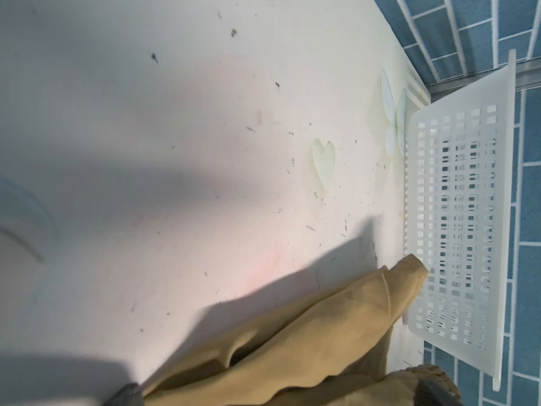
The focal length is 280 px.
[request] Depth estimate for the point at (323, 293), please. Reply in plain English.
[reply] I'd say 0.196 m.
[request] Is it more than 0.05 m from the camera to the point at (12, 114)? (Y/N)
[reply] Y
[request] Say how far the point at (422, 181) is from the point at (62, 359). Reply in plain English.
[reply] Straight line: 0.382 m.
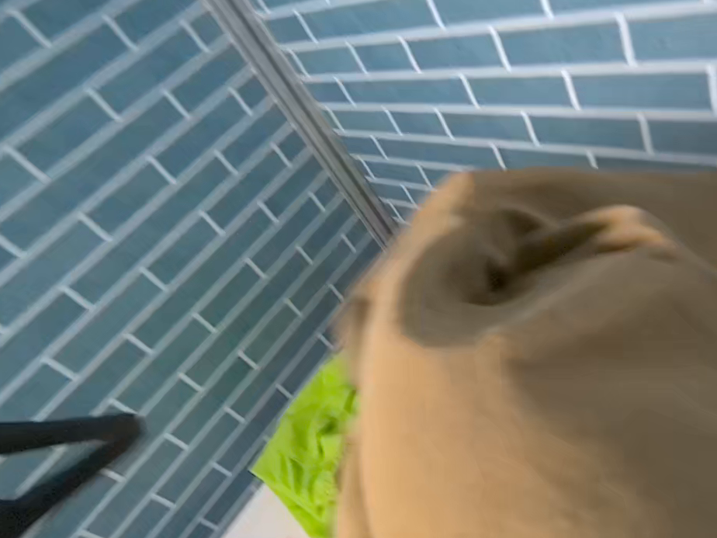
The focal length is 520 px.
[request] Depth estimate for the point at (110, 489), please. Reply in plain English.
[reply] I'd say 0.753 m.
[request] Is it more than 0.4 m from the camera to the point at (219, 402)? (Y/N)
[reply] Y
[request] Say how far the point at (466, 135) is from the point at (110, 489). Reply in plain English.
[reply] Straight line: 0.592 m.
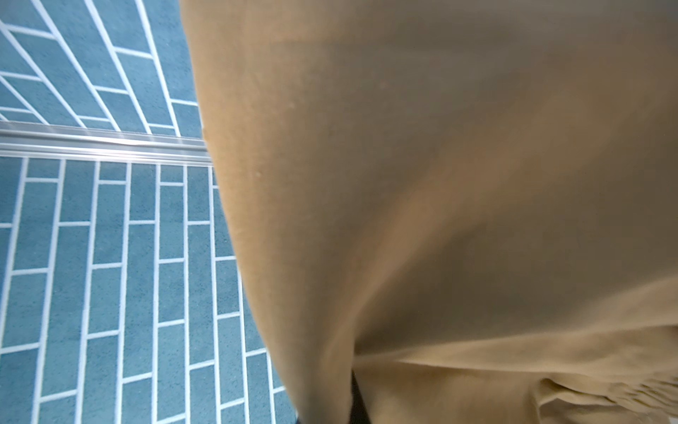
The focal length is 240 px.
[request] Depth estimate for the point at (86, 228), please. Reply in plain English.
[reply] I'd say 0.377 m.
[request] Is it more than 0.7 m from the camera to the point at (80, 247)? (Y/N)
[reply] N
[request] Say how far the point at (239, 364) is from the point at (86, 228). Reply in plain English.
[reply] Straight line: 0.321 m.
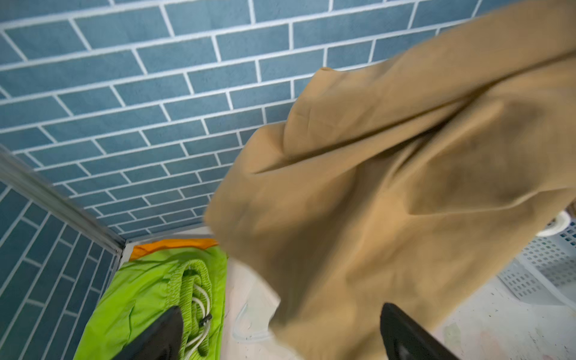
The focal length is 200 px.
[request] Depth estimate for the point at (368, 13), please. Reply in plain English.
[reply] I'd say 0.337 m.
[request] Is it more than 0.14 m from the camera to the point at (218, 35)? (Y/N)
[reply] Y
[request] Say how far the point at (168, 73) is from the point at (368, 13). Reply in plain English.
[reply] Straight line: 0.344 m.
